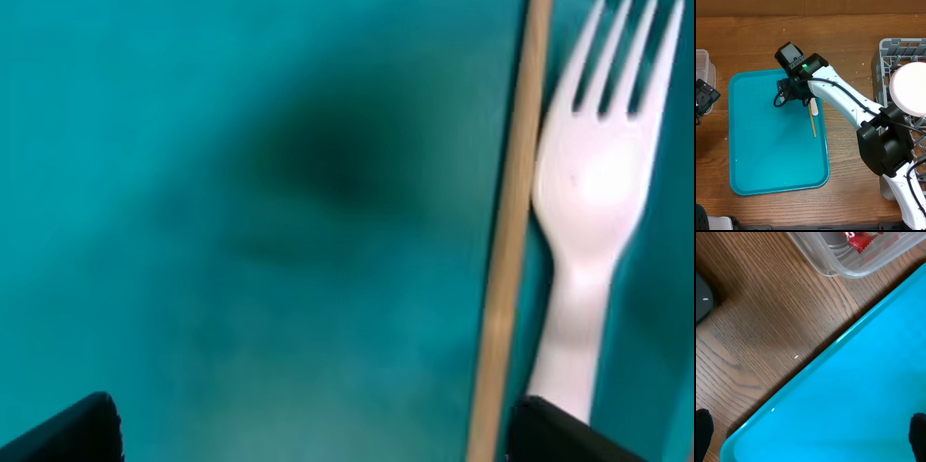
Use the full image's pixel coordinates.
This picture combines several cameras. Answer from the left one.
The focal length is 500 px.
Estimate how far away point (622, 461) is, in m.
0.066
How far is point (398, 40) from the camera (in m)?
0.122
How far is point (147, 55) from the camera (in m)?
0.132
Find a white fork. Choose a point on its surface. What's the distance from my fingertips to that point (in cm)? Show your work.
Where the fingertips would meet: at (312, 421), depth ≈ 9.5 cm
White fork: at (588, 195), depth ≈ 11.3 cm
Forward = object depth − fingertip depth = 11.3 − 9.5 = 1.8 cm
Right of the fingertips ≈ 6.3 cm
Down from the fingertips ≈ -4.5 cm
Straight-line distance = √(forward² + right² + down²) = √(1.8² + 6.3² + (-4.5)²) = 7.9 cm
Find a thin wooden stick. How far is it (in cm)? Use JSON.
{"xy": [511, 241], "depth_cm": 12.2}
